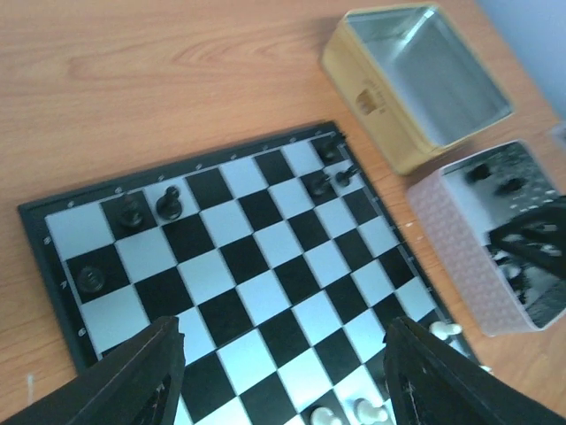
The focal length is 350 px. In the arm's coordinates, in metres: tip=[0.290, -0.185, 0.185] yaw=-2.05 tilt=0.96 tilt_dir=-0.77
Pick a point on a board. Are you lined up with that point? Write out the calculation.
Board: pixel (284, 281)
Going straight down, the gripper lands at: (195, 366)
Offset right in the image ≈ 0.061 m
Offset up in the image ≈ 0.062 m
Image right, in the arm's axes = (cos(yaw), sin(yaw)) = (cos(-2.05), sin(-2.05)) = (-0.461, -0.887)
Image up, in the arm's axes = (-sin(yaw), cos(yaw)) = (0.887, -0.461)
Move = offset right · image right + offset up · image up = 0.061 · (-0.461, -0.887) + 0.062 · (0.887, -0.461) = (0.027, -0.083) m
New position = tip + move = (0.290, -0.185) + (0.027, -0.083) = (0.317, -0.268) m
Distance to move = √(0.027² + (-0.083)²) = 0.087 m
Lined up (within 0.02 m)? 0.087 ≥ 0.02, so no
